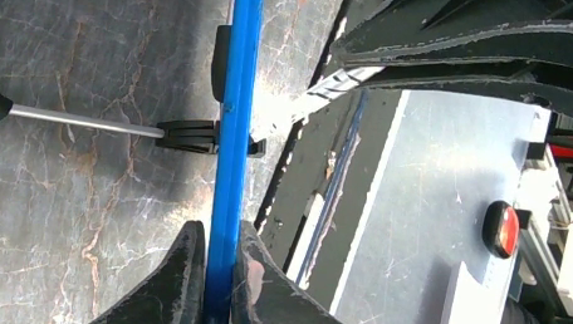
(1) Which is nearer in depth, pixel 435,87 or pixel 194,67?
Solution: pixel 435,87
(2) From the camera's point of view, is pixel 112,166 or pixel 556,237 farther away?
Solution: pixel 556,237
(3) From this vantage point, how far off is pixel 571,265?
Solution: 39.7 inches
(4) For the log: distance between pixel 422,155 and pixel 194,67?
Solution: 12.6 inches
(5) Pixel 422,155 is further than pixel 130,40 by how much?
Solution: 11.5 inches
